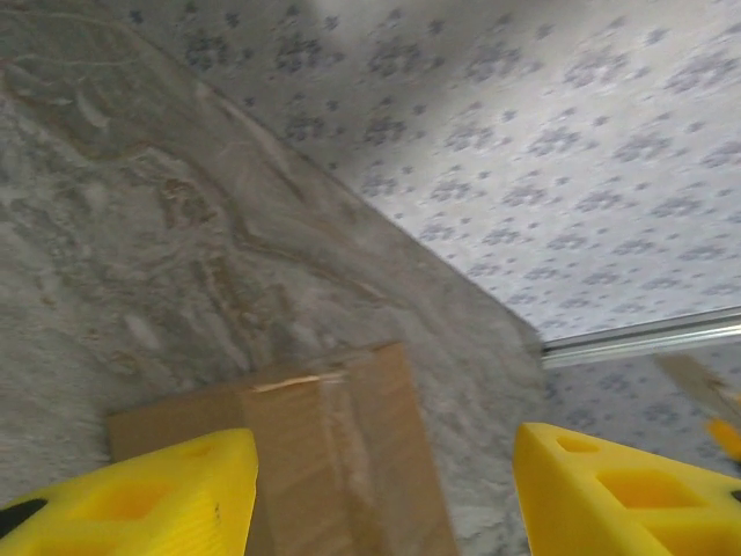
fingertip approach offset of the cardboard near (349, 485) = 3.9 in.
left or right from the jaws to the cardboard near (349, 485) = Left.
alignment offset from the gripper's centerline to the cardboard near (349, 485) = Left by 0.7 in and down by 5.1 in.
